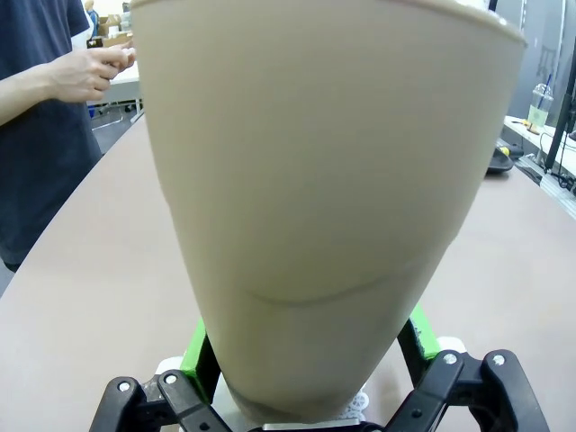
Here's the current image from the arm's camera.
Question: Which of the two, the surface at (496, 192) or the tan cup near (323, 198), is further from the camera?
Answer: surface at (496, 192)

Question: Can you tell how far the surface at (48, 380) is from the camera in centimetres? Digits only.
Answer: 12.9

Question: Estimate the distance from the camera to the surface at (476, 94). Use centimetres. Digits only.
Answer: 4.0

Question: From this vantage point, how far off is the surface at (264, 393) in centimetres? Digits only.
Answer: 9.1

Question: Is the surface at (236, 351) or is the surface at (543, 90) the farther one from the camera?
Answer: surface at (543, 90)

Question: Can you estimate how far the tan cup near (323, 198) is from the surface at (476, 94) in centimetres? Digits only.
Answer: 2.9

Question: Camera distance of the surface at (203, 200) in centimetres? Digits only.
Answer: 5.4

